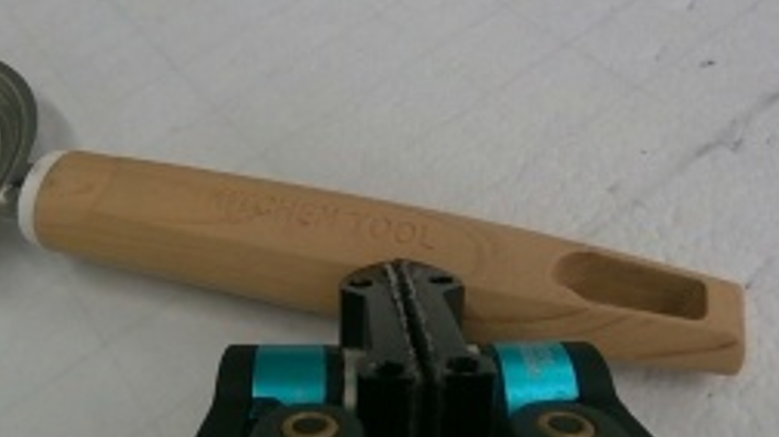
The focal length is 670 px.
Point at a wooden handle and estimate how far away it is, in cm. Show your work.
Position in the image: (266, 241)
Opposite edges: (21, 196), (742, 329)
Apparent span = √((742 - 21)² + (329 - 196)²) = 733 px
True span ≈ 12.1 cm
Depth = focal length × true span / apparent span = 670 × 12.1 / 733 = 11.1 cm
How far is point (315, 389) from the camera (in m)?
0.079
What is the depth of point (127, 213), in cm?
11.6
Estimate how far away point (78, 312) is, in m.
0.128
